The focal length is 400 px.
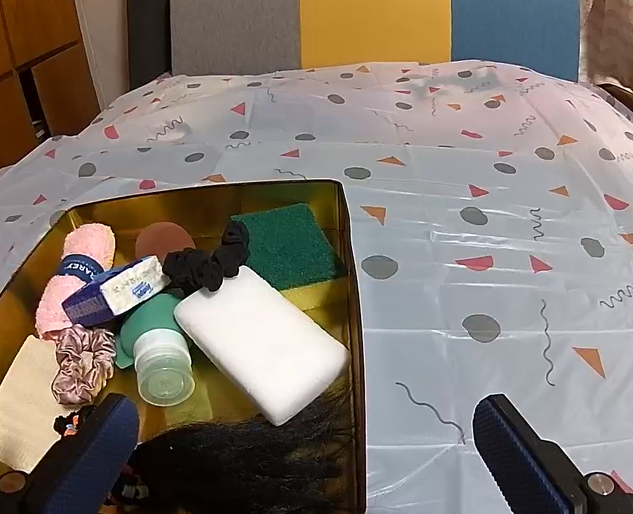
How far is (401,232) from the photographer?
371 mm

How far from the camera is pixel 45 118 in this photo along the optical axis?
1045 millimetres

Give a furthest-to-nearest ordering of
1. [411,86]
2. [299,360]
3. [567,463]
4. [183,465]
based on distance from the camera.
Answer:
[411,86], [299,360], [183,465], [567,463]

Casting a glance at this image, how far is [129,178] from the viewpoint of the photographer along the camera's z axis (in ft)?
1.602

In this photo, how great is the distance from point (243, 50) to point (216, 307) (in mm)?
938

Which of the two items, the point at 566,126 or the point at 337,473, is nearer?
the point at 337,473

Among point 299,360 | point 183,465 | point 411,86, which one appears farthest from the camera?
point 411,86

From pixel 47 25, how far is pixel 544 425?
1.596m

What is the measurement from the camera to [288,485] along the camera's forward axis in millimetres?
163

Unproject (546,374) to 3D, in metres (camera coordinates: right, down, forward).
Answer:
(0.164, 0.082, 0.244)

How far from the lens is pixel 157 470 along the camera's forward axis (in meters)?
0.166

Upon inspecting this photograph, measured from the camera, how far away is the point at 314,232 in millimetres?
317

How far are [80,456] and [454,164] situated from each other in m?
0.501

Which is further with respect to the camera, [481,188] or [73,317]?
[481,188]

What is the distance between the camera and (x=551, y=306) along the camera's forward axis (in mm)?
296

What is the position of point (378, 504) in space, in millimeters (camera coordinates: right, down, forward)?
(34, 130, 182)

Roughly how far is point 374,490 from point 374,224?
248 millimetres

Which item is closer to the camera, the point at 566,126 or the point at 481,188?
the point at 481,188

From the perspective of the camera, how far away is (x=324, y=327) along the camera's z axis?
0.279m

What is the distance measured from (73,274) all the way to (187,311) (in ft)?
0.427

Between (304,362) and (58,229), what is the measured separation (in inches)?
11.29

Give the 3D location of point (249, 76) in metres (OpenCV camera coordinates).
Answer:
(-0.148, -0.410, 0.841)

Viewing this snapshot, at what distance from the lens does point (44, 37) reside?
0.981 meters
